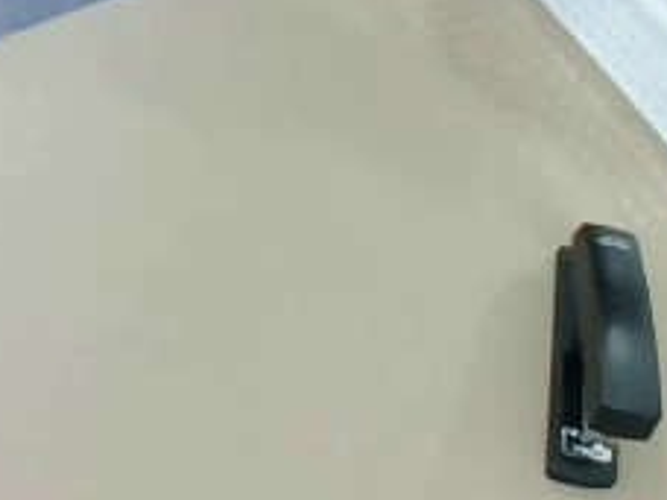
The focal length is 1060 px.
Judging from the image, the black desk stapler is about 11.8cm long.
